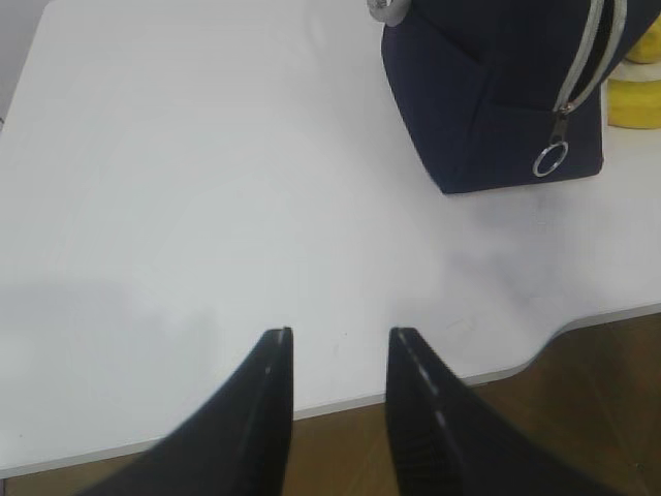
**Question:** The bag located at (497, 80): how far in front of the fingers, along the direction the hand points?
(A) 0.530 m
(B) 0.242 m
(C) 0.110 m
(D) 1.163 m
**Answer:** B

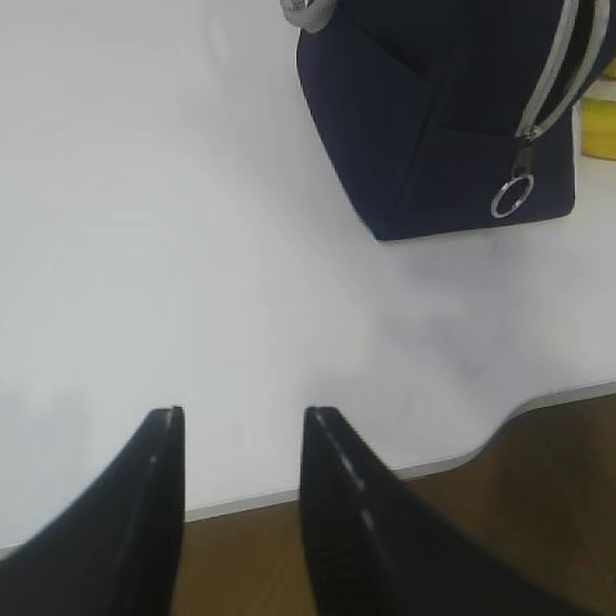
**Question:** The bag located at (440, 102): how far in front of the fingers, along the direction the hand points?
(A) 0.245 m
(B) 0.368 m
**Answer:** A

